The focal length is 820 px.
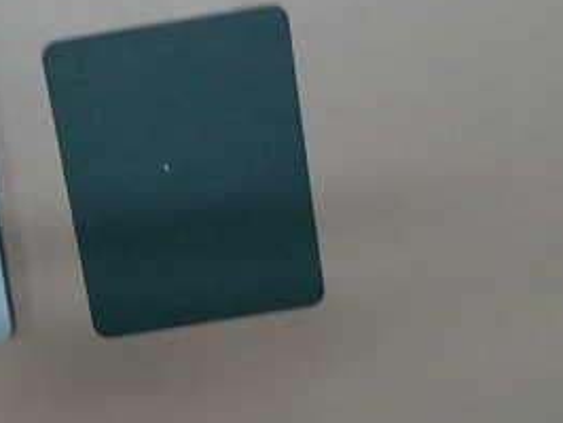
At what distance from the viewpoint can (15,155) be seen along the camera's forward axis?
0.539 meters

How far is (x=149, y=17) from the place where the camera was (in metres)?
0.532

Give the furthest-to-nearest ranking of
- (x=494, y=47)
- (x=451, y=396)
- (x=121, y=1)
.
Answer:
1. (x=451, y=396)
2. (x=494, y=47)
3. (x=121, y=1)

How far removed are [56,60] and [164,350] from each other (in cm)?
21.6

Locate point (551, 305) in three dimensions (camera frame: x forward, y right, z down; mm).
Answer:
(613, 189, 67)

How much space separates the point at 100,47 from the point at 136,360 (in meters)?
0.222

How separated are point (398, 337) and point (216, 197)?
166 millimetres

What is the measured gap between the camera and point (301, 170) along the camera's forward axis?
567 millimetres

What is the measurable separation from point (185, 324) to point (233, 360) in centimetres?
4.4

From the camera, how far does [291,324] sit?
0.591 m

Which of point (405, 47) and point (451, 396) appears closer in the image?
point (405, 47)

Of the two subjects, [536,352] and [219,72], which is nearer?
[219,72]

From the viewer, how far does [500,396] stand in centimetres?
62.3

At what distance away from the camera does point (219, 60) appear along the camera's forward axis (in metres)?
0.544

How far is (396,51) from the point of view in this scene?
56.0cm

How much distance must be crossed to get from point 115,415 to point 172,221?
152mm

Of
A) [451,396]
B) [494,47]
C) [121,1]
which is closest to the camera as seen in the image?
[121,1]

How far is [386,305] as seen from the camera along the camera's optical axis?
0.597 metres

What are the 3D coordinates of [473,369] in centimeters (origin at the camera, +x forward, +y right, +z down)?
(61.6, 13.6, 11.4)

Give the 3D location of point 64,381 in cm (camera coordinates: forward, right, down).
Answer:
(57.6, -15.7, 12.3)

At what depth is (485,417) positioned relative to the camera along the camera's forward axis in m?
0.625

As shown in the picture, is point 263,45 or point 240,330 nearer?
point 263,45

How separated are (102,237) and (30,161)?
0.235ft
